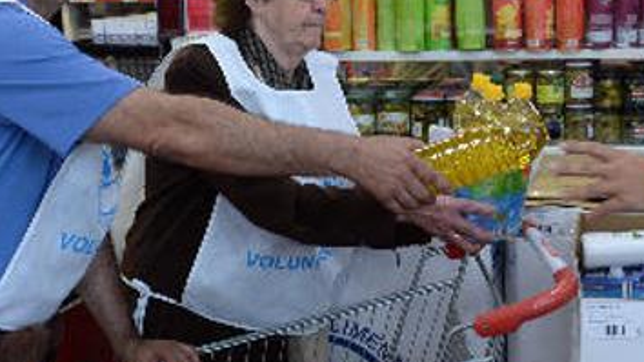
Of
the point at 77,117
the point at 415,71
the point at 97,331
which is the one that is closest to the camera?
the point at 77,117

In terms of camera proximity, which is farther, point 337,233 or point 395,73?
point 395,73

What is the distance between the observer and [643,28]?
398cm

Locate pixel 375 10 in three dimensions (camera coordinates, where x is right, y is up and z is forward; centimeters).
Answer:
(18, 57, 415)

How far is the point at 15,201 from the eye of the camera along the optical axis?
1974 millimetres

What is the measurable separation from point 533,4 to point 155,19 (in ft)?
4.17

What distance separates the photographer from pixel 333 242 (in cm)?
258

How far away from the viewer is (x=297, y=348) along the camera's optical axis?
2.82 meters

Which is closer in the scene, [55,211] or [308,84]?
[55,211]

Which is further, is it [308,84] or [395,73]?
[395,73]

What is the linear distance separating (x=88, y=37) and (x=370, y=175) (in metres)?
3.36

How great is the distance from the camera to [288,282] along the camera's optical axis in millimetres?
2713

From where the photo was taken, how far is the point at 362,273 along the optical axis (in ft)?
9.81

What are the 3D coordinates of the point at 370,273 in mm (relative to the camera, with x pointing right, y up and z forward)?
(118, -227, 3004)

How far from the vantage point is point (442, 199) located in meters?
2.07

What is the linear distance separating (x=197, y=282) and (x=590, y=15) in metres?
1.93

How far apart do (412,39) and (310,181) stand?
5.03 feet

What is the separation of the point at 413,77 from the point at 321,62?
1.60 meters

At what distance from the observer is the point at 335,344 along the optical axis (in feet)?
10.00

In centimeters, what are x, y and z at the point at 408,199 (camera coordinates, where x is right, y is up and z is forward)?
(14, -3, 196)

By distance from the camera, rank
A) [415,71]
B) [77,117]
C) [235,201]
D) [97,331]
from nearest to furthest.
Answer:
[77,117], [235,201], [97,331], [415,71]

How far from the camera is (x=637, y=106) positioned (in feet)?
13.6

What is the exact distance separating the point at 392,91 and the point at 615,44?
0.80 m
